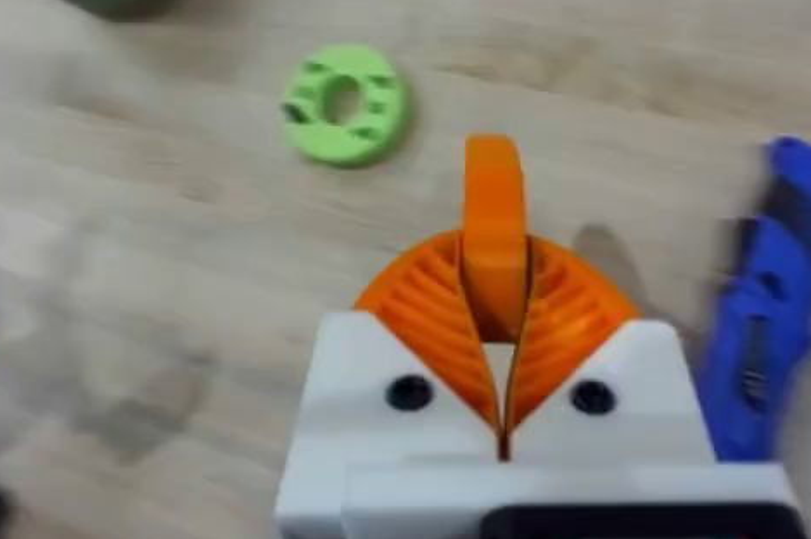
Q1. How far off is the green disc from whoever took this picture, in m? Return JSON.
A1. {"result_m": 0.440}

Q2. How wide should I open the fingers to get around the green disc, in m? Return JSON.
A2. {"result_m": 0.089}

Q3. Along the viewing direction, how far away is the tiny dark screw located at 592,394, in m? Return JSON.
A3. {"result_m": 0.139}

